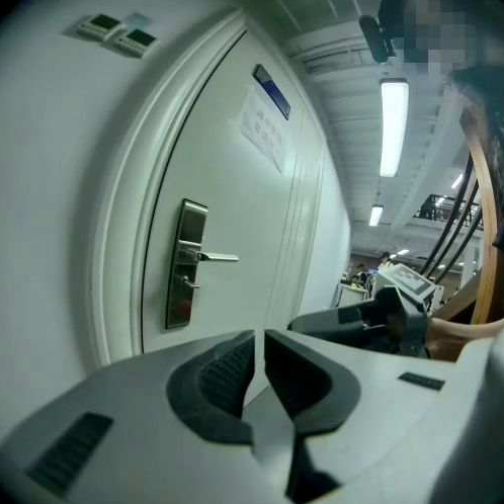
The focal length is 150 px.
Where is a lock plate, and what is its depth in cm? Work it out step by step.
Position in the image: (184, 265)
Edge pixels: (171, 263), (197, 267)
Size in the image = √((197 - 171)² + (267 - 263)²) = 26 px
True size ≈ 6.1 cm
Depth = focal length · true size / size in the image = 150 · 6.1 / 26 = 35.2 cm
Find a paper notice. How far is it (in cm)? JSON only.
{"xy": [266, 123], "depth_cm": 47.9}
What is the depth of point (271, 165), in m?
0.55
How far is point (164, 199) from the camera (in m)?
0.29
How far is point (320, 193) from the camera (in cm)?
99.7
